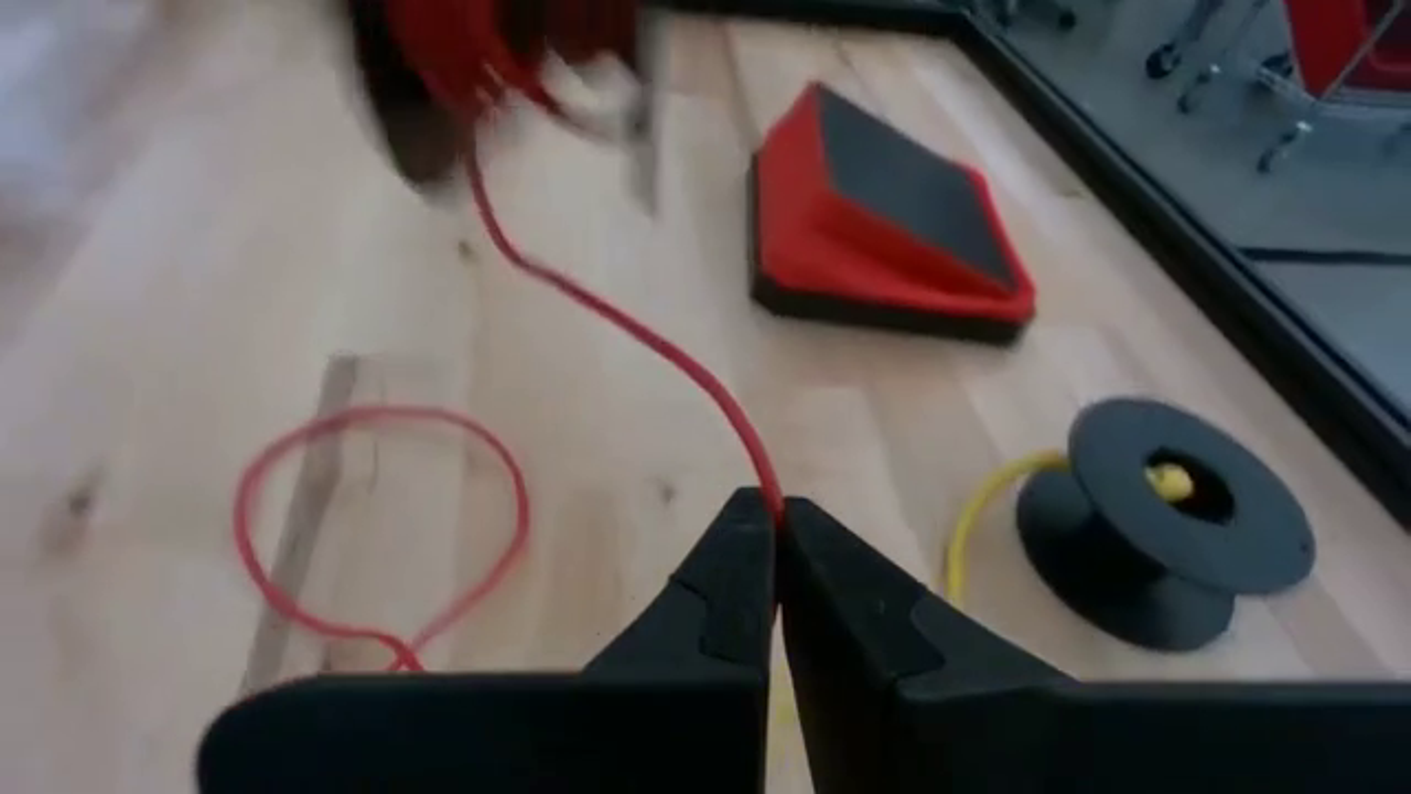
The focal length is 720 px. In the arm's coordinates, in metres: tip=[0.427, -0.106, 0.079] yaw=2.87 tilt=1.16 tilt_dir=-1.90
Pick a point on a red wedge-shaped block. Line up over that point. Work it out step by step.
Red wedge-shaped block: pixel (887, 210)
Where the gripper would land: (705, 734)
Offset right in the image: about 0.061 m
Offset up in the image: about 0.170 m
Image right, in the arm's axes = (cos(yaw), sin(yaw)) = (cos(2.87), sin(2.87)) = (-0.963, 0.268)
Image up, in the arm's axes = (-sin(yaw), cos(yaw)) = (-0.268, -0.963)
Move = offset right * image right + offset up * image up = 0.061 * (-0.963, 0.268) + 0.170 * (-0.268, -0.963) = (-0.104, -0.147) m
New position = tip + move = (0.427, -0.106) + (-0.104, -0.147) = (0.323, -0.253) m
Length of the move = sqrt((-0.104)^2 + (-0.147)^2) = 0.180 m
Already lined up (within 0.02 m)? 0.180 >= 0.02, so no
